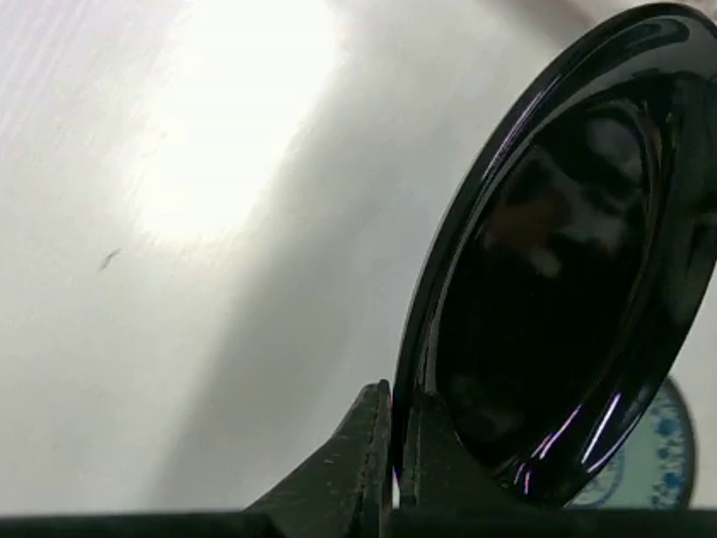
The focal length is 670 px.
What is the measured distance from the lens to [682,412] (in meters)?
0.388

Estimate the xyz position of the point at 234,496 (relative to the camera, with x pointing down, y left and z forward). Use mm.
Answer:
(109, 59, 321)

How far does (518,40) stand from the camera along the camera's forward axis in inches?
14.81

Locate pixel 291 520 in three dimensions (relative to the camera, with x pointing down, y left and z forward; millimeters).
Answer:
(29, 8, 77)

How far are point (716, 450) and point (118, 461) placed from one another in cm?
36.2

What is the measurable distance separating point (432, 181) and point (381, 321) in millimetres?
79

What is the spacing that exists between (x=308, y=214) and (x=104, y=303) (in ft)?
0.330

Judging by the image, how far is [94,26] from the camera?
0.313 meters

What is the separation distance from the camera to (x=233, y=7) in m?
0.331

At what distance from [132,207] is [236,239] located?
47 mm

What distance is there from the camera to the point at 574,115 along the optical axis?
0.511 ft

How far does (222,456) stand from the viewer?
12.62 inches

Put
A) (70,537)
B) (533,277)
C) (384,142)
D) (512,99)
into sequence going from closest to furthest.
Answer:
(70,537) < (533,277) < (384,142) < (512,99)

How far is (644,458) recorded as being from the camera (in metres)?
0.389

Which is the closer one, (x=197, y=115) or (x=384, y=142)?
(x=197, y=115)

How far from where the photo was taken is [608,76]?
15.3cm

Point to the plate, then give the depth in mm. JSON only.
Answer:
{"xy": [588, 238], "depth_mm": 176}

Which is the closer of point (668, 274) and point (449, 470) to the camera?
point (449, 470)
